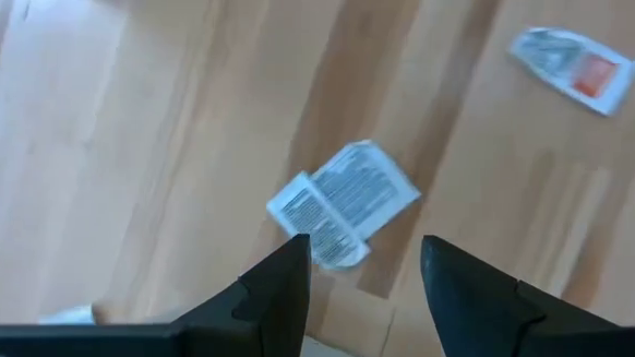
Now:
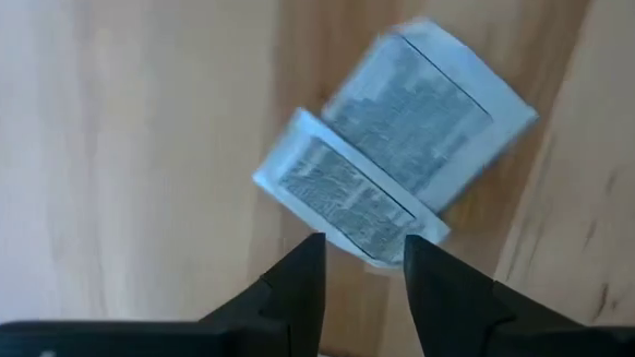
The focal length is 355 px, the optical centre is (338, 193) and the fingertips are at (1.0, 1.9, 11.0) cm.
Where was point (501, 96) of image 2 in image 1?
[403, 182]
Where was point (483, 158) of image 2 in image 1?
[392, 213]
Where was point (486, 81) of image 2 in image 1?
[395, 174]
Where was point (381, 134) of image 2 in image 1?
[341, 192]
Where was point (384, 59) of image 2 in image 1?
[347, 154]
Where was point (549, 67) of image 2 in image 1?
[427, 171]
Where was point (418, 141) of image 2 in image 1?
[359, 198]
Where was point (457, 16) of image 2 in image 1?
[385, 139]
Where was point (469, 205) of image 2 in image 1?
[382, 238]
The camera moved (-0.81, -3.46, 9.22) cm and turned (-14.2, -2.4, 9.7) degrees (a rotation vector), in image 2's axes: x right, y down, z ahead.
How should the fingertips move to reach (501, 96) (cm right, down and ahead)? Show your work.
In image 1: (403, 182)
Lens distortion: small
Without the rotation = (403, 182) rotated by (14.2, 2.4, -9.7) degrees = (411, 78)
Disparity in x = 411 − 501 = -90 px
Pixels from centre = 411 − 338 = 73 px
Depth = (focal length × move right − pixels from centre × move ahead) / disparity = (355 × (-0.81) − 73 × 9.22) / (-90) = (-287.55 − 673.06) / (-90) = -960.61 / (-90) = 10.7 cm
Right of the camera = (x − centre x) × depth / focal length = (501 − 338) × 10.7 / 355 = 4.9 cm
Down from the camera = (y − centre y) × depth / focal length = (96 − 193) × 10.7 / 355 = -2.9 cm
From the fingertips = (right, down, depth) − fingertips = (4.9, -2.9, 10.7) − (1.0, 1.9, 11.0) = (3.9, -4.8, -0.3) cm
Between the fingers? no
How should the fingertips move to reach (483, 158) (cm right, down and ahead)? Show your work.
In image 1: (392, 213)
Lens distortion: small
Without the rotation = (392, 213) rotated by (14.2, 2.4, -9.7) degrees = (404, 113)
Disparity in x = 404 − 483 = -79 px
Pixels from centre = 404 − 338 = 66 px
Depth = (focal length × move right − pixels from centre × move ahead) / disparity = (355 × (-0.81) − 66 × 9.22) / (-79) = (-287.55 − 608.52) / (-79) = -896.07 / (-79) = 11.3 cm
Right of the camera = (x − centre x) × depth / focal length = (483 − 338) × 11.3 / 355 = 4.6 cm
Down from the camera = (y − centre y) × depth / focal length = (158 − 193) × 11.3 / 355 = -1.1 cm
From the fingertips = (right, down, depth) − fingertips = (4.6, -1.1, 11.3) − (1.0, 1.9, 11.0) = (3.6, -3.0, 0.3) cm
Between the fingers? no
